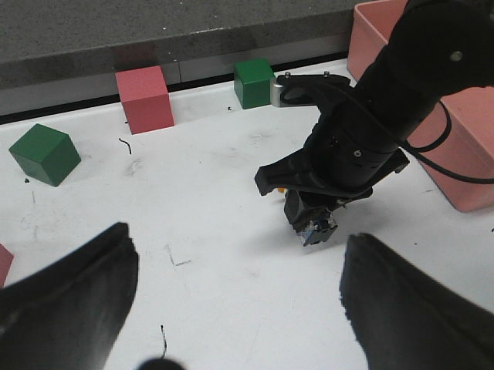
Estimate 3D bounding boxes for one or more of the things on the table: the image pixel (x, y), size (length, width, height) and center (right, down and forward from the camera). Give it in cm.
- green cube: [47, 155], [5.1, 4.9, 4.8], [-23.7, -3.1, 45.2] cm
- pink box: [143, 92], [5.8, 5.7, 6.1], [-13.5, -11.0, 50.4] cm

